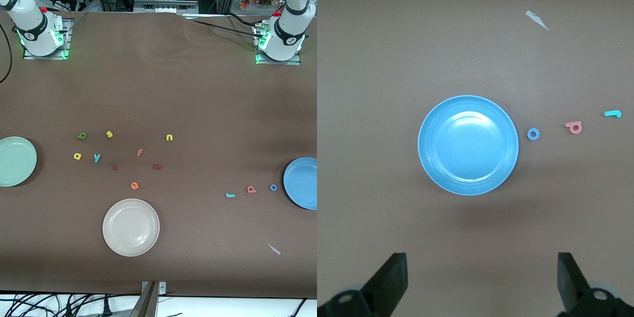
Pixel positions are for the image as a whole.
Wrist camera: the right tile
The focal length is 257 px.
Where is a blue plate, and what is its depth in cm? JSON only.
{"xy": [468, 154], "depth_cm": 52.3}
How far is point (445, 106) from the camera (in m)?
0.498
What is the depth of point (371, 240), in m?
0.555
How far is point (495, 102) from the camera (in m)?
0.514
